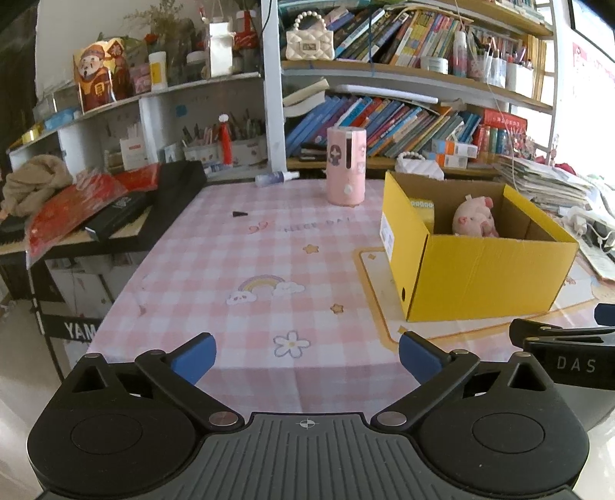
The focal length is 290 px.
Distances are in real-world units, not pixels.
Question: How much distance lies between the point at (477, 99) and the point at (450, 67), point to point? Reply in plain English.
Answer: approx 265 mm

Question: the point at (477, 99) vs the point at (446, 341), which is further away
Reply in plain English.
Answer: The point at (477, 99).

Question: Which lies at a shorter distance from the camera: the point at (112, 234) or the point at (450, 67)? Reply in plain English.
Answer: I'd say the point at (112, 234).

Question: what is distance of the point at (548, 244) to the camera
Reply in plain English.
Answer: Maybe 248 mm.

